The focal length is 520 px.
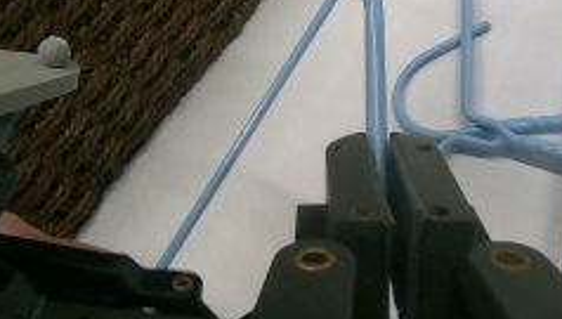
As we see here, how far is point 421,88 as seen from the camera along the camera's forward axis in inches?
8.62

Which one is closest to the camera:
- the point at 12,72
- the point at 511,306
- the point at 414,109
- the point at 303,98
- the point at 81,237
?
the point at 511,306

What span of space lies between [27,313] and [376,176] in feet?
0.284

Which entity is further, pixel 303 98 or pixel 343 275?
pixel 303 98

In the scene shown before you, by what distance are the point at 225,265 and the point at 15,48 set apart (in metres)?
0.125

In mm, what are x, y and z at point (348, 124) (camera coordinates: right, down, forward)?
(31, -16, 228)

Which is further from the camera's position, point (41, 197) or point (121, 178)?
point (121, 178)

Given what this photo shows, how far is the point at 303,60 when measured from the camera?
25.9 centimetres

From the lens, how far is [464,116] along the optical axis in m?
0.203

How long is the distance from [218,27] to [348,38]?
0.076 meters

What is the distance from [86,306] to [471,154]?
0.142 m

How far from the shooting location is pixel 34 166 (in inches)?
9.59

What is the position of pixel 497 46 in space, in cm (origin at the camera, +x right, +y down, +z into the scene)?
(9.2, -4.8, 21.0)

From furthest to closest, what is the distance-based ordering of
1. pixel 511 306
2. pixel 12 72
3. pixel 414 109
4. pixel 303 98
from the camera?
pixel 303 98, pixel 414 109, pixel 12 72, pixel 511 306

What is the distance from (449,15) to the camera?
230mm

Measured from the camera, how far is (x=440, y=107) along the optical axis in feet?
0.688

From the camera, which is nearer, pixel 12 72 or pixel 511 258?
pixel 511 258

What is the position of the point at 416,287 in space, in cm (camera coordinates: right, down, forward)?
(2.0, 1.9, 7.4)

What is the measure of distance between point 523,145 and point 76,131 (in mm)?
197

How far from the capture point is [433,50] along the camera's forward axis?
22.2cm

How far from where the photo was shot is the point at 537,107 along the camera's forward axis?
0.190 meters

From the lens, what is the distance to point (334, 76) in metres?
0.245

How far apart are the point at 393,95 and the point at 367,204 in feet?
0.492
